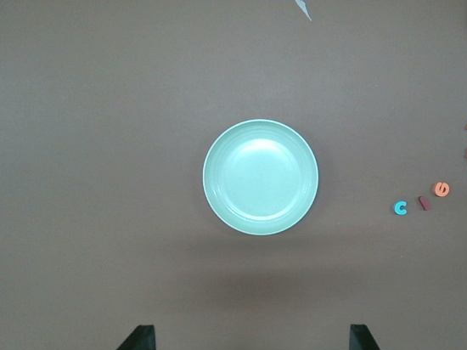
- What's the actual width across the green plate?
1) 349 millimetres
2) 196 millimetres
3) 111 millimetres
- 2
